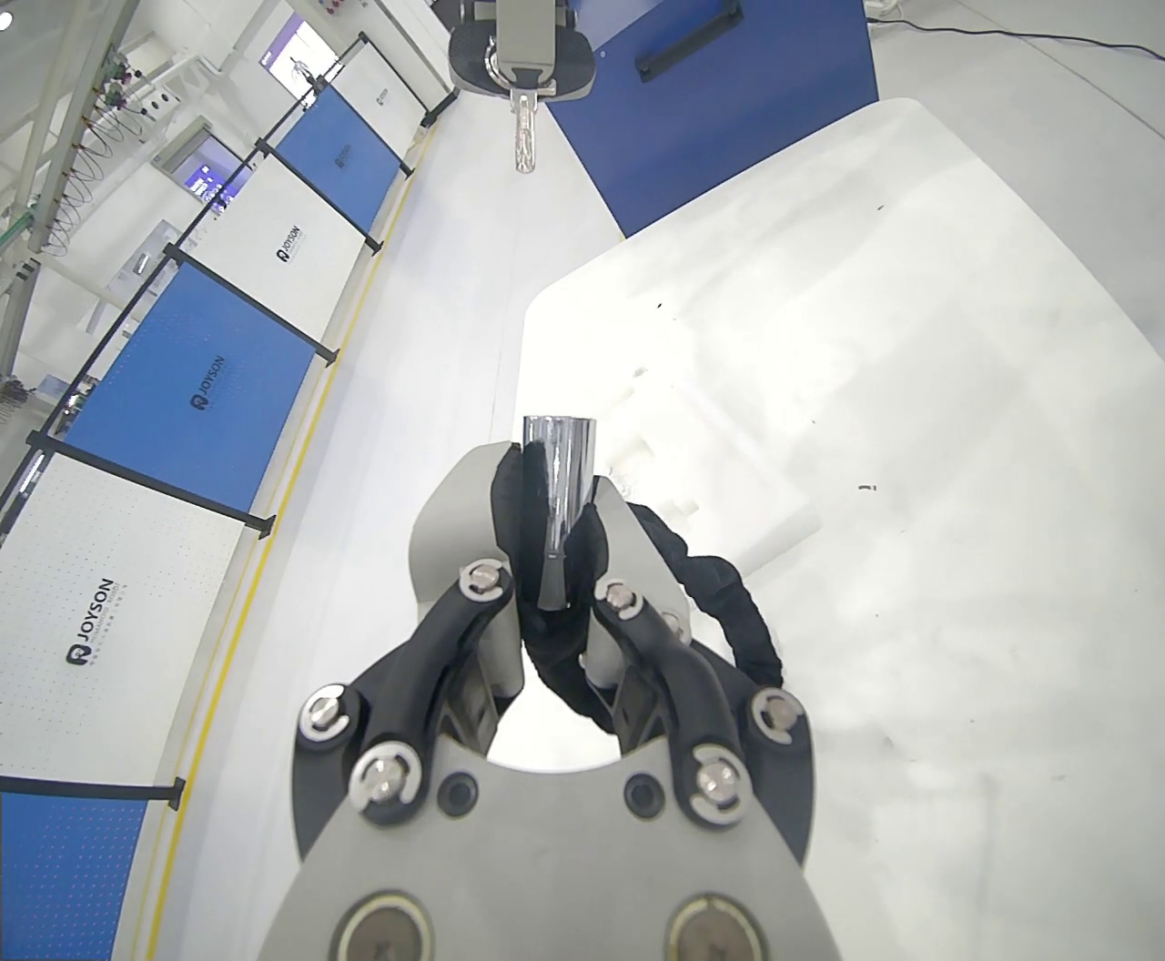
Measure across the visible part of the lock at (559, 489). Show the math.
Physical size: about 4.8 cm
Opposite edges: (559, 417), (559, 610)
Apparent size = 610 - 417 = 193 px
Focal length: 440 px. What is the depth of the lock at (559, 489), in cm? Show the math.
Depth = focal length * physical size / apparent size = 440 * 4.8 / 193 = 10.9 cm
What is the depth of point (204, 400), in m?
2.514
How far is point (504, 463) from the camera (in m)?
0.109
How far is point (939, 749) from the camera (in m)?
0.245
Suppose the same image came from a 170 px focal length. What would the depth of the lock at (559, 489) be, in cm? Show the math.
Depth = focal length * physical size / apparent size = 170 * 4.8 / 193 = 4.2 cm
